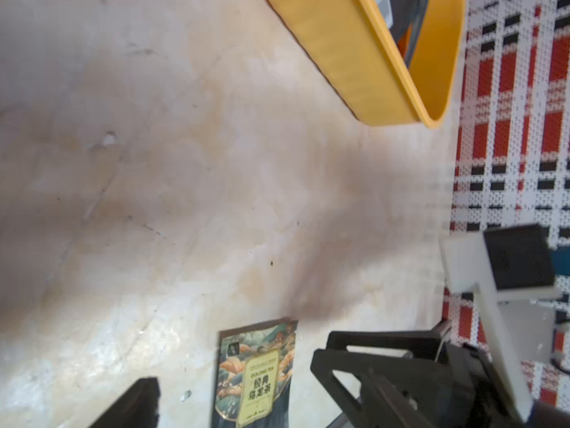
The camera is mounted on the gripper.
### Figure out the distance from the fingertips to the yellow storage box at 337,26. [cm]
around 19.7 centimetres

